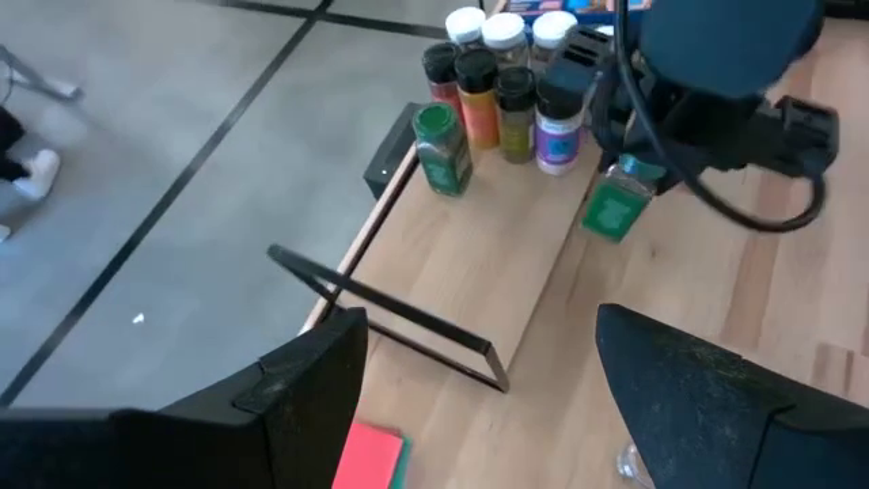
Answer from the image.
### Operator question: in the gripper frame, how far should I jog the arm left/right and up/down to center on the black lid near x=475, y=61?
The alignment correction needed for the black lid near x=475, y=61 in the gripper's own frame is 28 mm to the right and 82 mm up.

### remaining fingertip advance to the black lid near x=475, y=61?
Roughly 392 mm.

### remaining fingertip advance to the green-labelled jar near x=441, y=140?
Roughly 339 mm.

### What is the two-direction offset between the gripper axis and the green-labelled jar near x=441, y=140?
Shift 7 mm to the left and 8 mm up.

